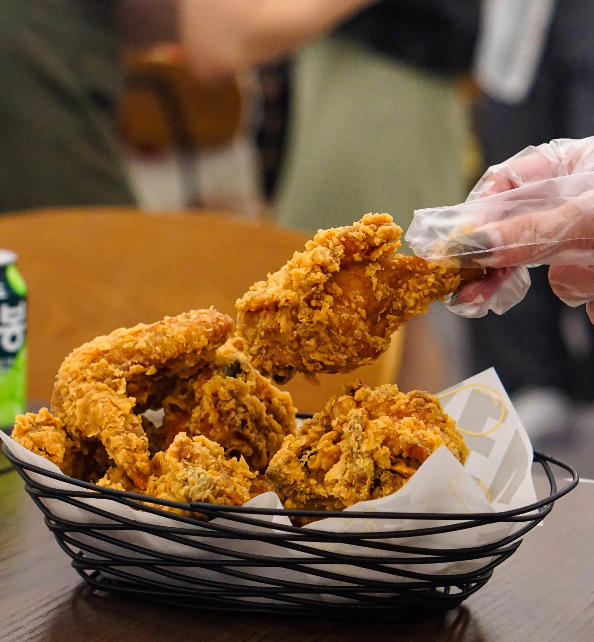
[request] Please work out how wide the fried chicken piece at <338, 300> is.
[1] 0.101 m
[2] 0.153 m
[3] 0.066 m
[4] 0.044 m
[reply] [3]
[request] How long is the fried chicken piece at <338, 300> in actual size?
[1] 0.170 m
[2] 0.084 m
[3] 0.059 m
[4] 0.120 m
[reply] [4]
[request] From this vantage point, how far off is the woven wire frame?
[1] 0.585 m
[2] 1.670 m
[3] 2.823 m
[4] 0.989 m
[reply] [1]
